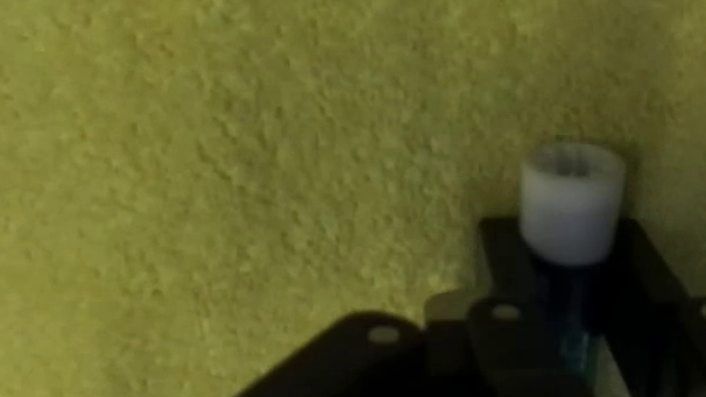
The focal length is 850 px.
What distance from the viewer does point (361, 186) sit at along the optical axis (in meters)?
0.171

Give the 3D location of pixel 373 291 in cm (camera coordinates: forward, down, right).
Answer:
(18.0, 1.9, 0.4)

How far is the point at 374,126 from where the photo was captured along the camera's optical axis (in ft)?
0.543

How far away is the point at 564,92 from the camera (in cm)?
15.9

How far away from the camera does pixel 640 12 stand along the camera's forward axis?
15.2cm

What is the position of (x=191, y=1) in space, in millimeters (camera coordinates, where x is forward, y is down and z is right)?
(159, -37, -30)

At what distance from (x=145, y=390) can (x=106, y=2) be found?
3.34 inches

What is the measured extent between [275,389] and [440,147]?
0.071 metres

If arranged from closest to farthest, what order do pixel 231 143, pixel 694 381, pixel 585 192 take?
pixel 694 381 → pixel 585 192 → pixel 231 143

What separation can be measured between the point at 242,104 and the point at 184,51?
1.5cm

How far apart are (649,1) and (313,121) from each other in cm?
6.7

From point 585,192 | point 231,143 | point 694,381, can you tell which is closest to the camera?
point 694,381

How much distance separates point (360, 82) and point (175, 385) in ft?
0.264

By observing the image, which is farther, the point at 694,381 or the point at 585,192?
the point at 585,192

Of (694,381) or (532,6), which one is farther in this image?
(532,6)

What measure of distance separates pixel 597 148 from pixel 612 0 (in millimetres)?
28

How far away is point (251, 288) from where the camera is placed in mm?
181

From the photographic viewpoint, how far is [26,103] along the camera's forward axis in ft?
0.556

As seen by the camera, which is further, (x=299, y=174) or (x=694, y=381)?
(x=299, y=174)

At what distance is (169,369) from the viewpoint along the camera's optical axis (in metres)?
0.190

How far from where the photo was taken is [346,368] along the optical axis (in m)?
0.113

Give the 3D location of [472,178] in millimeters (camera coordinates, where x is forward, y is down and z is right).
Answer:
(168, -4, 24)

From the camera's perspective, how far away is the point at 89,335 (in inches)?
7.43
